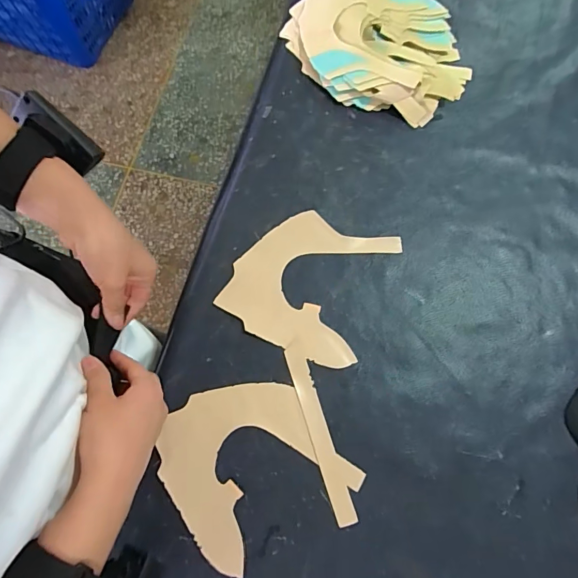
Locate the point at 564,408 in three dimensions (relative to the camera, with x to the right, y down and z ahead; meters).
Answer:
(0.281, 0.122, 0.407)

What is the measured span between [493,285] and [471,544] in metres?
0.262

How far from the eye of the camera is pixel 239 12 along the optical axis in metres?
1.545

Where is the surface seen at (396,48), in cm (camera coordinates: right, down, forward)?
(13.5, -30.3, 51.7)

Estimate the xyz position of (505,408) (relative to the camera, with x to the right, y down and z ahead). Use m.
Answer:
(0.222, 0.123, 0.410)

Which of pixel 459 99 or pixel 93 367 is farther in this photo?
pixel 459 99

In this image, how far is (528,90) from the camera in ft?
1.690

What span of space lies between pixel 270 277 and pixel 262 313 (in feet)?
0.134

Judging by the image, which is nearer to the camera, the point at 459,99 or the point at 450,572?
the point at 450,572

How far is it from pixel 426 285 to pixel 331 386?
15.3 centimetres

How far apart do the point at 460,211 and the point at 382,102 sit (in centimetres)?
16.4

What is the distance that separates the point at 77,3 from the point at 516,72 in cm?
144.8

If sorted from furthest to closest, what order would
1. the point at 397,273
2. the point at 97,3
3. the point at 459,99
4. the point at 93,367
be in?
the point at 97,3
the point at 459,99
the point at 397,273
the point at 93,367

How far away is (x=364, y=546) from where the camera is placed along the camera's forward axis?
374 millimetres

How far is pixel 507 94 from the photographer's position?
0.514 m

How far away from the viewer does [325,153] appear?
1.623 ft

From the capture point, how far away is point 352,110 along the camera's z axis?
51.0cm

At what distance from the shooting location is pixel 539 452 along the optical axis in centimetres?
39.7

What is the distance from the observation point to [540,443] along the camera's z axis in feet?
1.309

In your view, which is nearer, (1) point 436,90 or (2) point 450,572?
(2) point 450,572

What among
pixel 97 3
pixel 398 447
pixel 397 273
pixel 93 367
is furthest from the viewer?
pixel 97 3

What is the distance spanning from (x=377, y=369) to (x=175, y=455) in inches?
8.69

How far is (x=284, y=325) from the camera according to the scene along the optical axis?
0.434 metres
